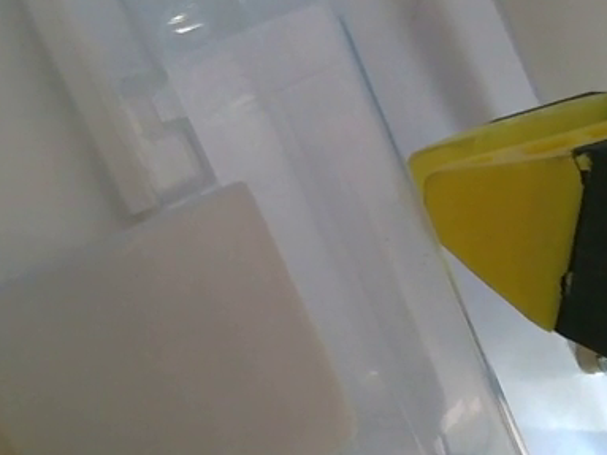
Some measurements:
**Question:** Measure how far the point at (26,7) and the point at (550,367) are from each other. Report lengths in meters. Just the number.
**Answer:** 0.383

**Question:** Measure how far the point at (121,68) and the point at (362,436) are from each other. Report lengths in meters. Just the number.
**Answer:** 0.206

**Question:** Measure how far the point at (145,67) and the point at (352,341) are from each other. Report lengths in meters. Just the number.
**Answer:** 0.163

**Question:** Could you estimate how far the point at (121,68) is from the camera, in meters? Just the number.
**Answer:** 0.273

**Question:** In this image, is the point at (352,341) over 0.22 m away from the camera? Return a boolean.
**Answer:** true

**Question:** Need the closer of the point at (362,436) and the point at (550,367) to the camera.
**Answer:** point at (362,436)

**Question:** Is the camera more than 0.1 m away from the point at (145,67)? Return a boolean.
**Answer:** true

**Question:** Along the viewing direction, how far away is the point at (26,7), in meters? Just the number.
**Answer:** 0.255

